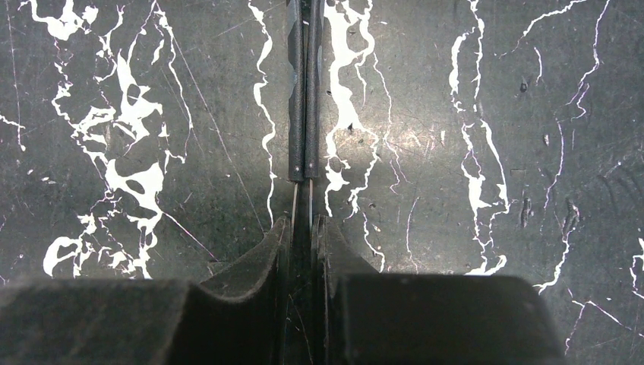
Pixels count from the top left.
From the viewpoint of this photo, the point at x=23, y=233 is 15.4 cm away.
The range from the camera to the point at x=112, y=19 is 15.1 cm.
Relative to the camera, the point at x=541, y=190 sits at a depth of 15.1 cm.
